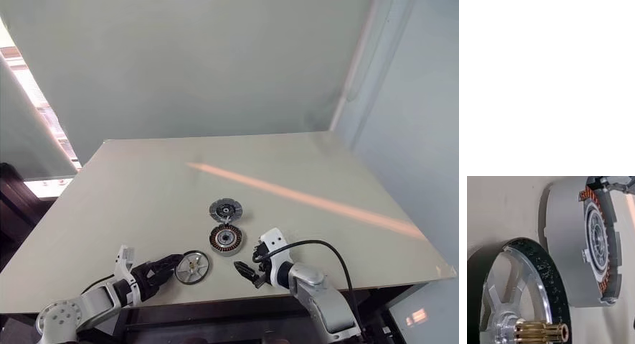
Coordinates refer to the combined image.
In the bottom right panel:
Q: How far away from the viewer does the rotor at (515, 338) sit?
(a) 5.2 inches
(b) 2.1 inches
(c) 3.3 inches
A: (a) 5.2 inches
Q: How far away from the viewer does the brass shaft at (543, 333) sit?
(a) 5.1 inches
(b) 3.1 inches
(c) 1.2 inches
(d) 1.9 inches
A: (a) 5.1 inches
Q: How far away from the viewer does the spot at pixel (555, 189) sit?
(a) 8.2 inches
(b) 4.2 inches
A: (a) 8.2 inches
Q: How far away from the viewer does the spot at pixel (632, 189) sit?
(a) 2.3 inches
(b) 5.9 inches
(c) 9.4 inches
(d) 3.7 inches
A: (c) 9.4 inches
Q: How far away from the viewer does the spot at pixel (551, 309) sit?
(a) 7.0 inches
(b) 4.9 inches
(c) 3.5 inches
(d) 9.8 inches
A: (a) 7.0 inches
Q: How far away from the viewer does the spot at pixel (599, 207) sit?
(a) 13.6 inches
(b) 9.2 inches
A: (b) 9.2 inches
